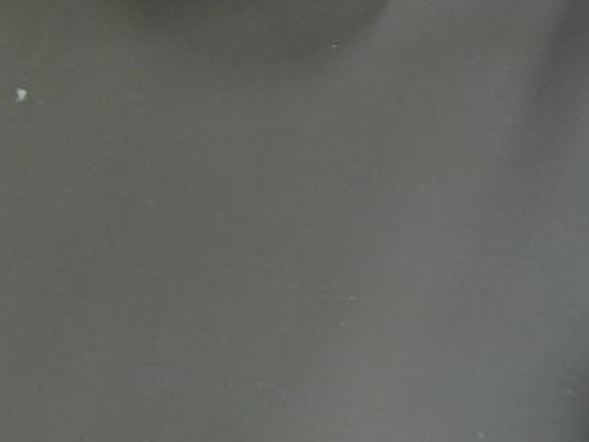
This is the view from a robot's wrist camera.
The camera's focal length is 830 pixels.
(1) Compute the depth of the point at x=320, y=275 in camera coordinates.
A: 37 centimeters
B: 26 centimeters
Solution: A
(2) Guess how far the point at x=485, y=376 is from the lens.
A: 36 centimeters
B: 79 centimeters
Solution: A
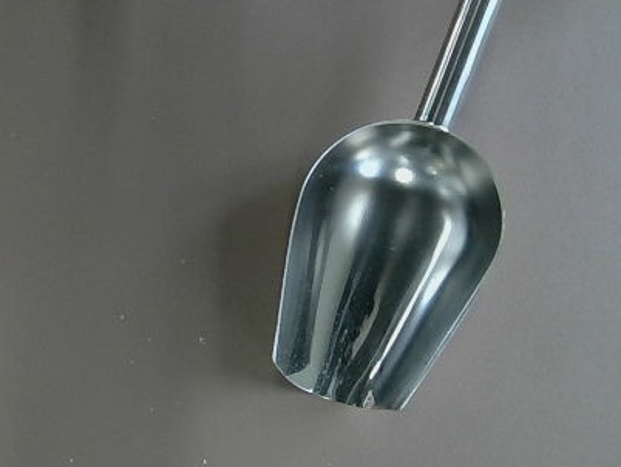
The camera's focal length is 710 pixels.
(3) Compute the depth of the point at x=220, y=436 in camera coordinates.
A: 221 centimeters
B: 67 centimeters
C: 37 centimeters
D: 122 centimeters
Solution: C
(4) Guess how far the point at x=538, y=57 is from the lens.
A: 38 centimeters
B: 170 centimeters
C: 358 centimeters
D: 80 centimeters
Solution: A
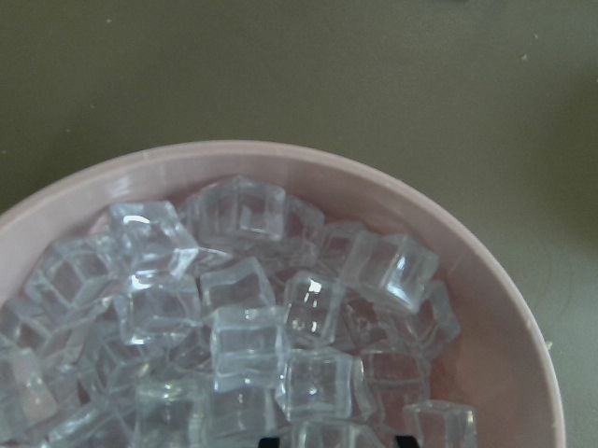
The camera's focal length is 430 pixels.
(5) Compute the depth of the point at x=279, y=413 in camera coordinates.
A: 34 centimeters
B: 16 centimeters
C: 72 centimeters
D: 153 centimeters
Solution: B
(6) Guess how far the point at x=170, y=301 is from the lens.
A: 25 centimeters
B: 15 centimeters
C: 40 centimeters
Solution: B
